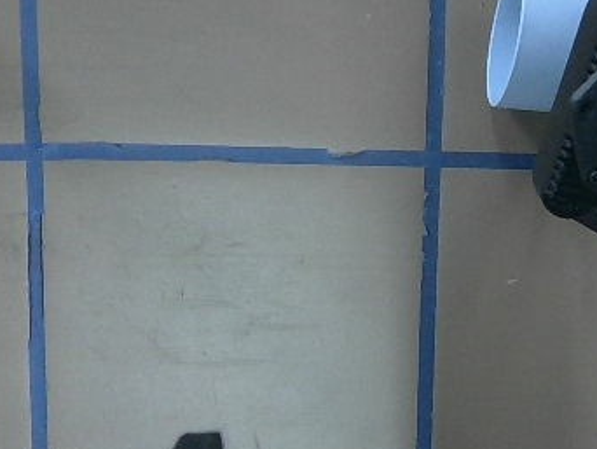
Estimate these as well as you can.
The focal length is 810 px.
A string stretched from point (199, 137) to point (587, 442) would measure 30 centimeters.
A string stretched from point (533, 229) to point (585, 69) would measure 17 centimeters.
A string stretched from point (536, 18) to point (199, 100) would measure 21 centimeters.
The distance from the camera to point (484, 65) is 48 centimeters.
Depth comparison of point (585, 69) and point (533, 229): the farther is point (533, 229).
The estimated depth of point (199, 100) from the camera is 50 centimeters.
